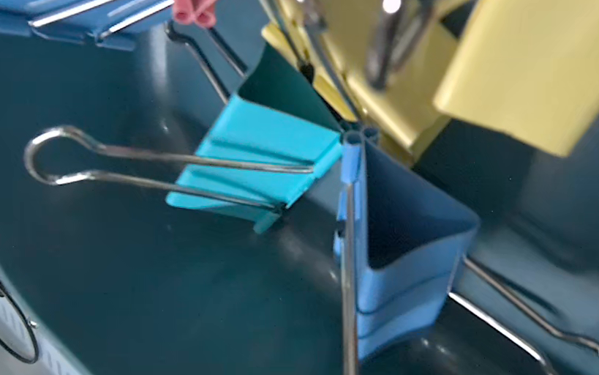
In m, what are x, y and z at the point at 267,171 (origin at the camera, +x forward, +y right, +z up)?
(0.137, -0.008, 0.004)

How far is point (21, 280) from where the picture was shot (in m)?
0.149

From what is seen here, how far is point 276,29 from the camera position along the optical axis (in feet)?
0.370

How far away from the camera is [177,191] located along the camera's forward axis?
0.474 ft

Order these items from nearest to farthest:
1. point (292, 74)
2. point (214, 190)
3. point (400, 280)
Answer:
point (400, 280)
point (292, 74)
point (214, 190)

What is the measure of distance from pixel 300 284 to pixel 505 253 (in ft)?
0.212

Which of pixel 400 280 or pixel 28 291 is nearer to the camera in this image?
pixel 400 280

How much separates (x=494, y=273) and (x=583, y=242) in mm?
24

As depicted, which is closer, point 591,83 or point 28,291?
point 591,83

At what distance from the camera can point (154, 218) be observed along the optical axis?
0.538ft

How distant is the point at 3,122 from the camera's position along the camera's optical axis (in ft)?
0.477

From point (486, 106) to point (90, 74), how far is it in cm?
12.6

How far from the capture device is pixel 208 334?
145 millimetres

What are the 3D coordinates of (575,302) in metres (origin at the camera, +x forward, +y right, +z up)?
(0.112, 0.066, -0.025)

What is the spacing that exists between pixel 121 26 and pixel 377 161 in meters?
0.086

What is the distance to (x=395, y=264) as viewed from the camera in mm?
96

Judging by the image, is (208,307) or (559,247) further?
(208,307)

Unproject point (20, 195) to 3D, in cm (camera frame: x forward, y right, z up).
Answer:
(15.2, -7.9, -0.2)

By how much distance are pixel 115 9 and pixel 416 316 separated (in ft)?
0.333

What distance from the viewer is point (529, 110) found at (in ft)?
0.232

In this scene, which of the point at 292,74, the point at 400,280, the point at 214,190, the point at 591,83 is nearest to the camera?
the point at 591,83

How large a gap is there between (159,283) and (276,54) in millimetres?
74

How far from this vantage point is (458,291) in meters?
0.132
